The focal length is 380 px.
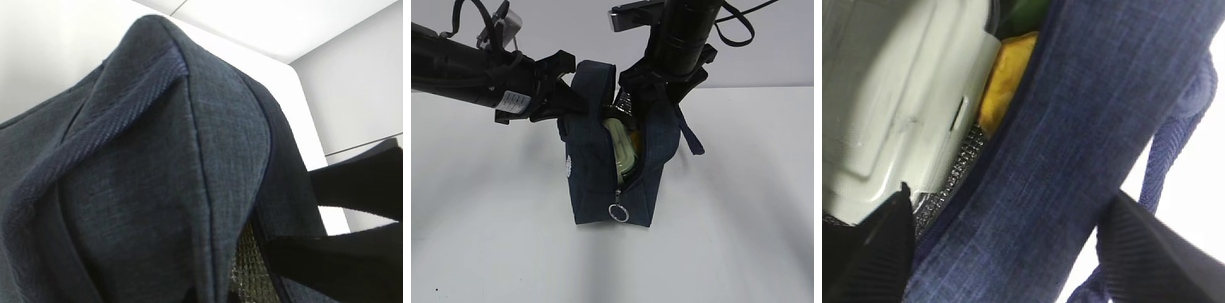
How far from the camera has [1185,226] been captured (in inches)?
11.92

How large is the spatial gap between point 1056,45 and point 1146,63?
2.6cm

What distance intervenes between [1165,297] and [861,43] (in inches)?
6.10

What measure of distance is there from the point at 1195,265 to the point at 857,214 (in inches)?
6.05

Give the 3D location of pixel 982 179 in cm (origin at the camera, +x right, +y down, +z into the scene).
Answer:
(-1.4, 0.9, 12.3)

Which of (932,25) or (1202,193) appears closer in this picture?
(932,25)

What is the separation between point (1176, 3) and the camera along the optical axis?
10.4cm

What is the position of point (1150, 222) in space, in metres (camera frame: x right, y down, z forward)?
(0.031, 0.017, 0.096)

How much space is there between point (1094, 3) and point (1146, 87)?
2.8cm

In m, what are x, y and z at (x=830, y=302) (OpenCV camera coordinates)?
(-0.034, 0.026, 0.066)

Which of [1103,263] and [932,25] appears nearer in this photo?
[1103,263]

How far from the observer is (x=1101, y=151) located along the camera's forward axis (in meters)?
0.112

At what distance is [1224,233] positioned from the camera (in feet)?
0.997

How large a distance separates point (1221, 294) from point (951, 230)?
81 millimetres

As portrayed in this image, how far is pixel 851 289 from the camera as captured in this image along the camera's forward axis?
75 millimetres

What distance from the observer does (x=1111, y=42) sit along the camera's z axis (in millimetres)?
107

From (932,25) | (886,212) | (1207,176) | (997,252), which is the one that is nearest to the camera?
(886,212)

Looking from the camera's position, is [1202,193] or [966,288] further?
[1202,193]

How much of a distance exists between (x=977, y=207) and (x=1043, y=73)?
48mm

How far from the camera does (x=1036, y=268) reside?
0.398 ft

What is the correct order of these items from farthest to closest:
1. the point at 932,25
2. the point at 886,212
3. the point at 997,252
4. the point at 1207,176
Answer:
the point at 1207,176 > the point at 932,25 > the point at 997,252 > the point at 886,212

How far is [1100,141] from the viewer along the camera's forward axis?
0.112 m

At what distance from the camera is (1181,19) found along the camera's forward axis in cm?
10.5
